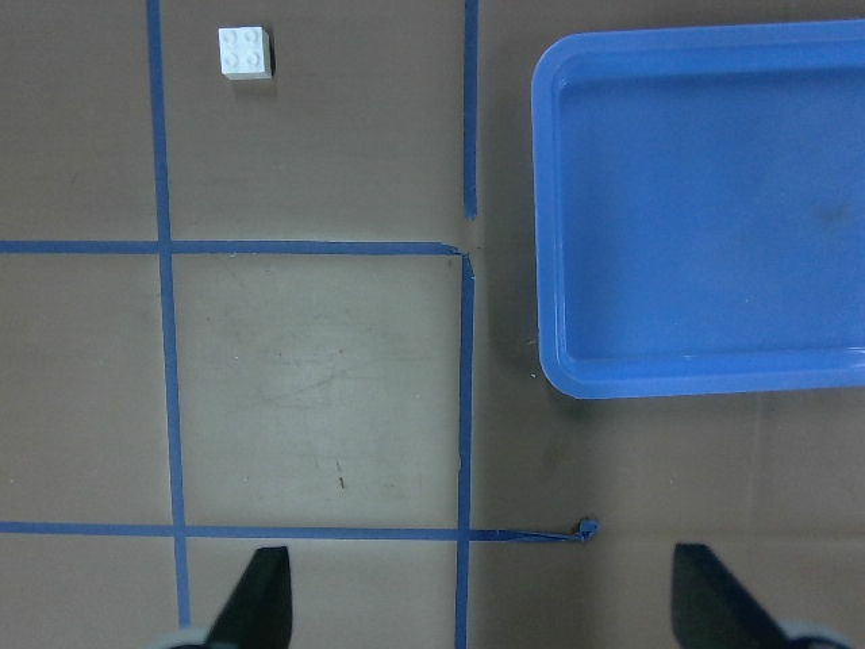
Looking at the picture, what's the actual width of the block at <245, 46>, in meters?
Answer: about 0.035 m
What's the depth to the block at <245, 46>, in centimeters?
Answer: about 46.2 cm
